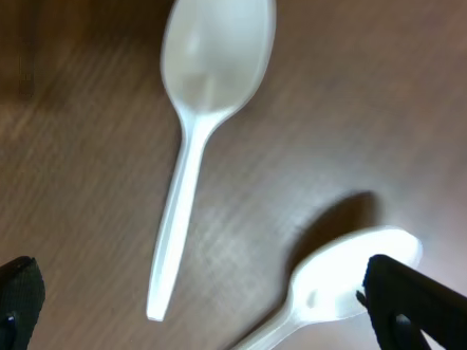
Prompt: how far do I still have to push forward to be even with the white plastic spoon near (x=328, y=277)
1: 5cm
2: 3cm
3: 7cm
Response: 1

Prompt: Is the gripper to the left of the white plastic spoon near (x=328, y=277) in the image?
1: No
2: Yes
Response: 2

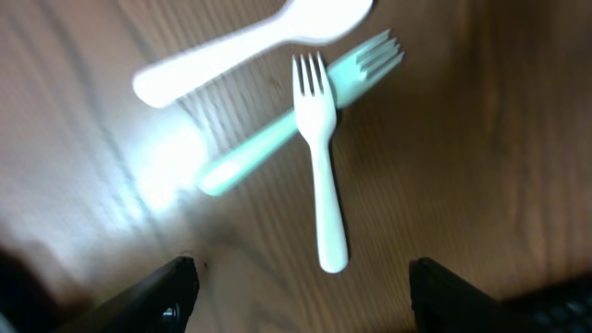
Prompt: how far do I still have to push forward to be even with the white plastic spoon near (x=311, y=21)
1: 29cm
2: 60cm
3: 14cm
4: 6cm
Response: 3

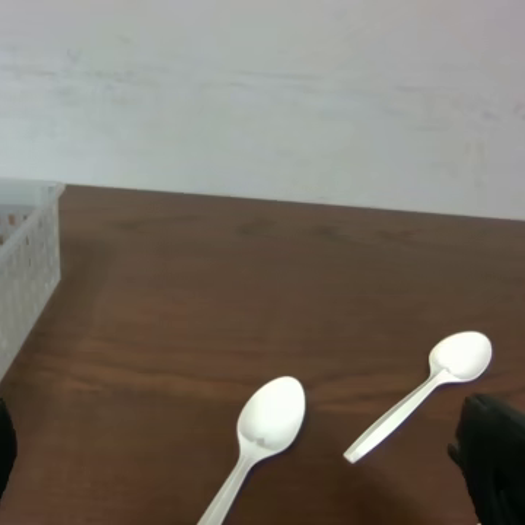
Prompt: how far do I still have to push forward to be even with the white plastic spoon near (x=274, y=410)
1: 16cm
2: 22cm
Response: 1

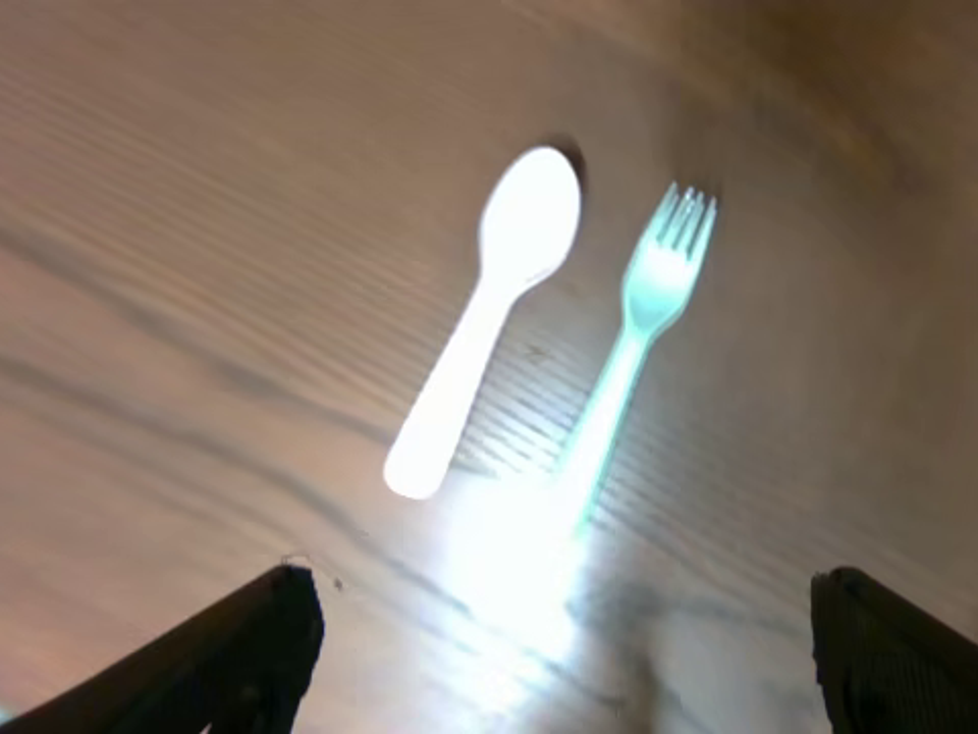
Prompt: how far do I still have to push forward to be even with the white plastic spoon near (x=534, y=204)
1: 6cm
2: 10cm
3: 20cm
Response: 3

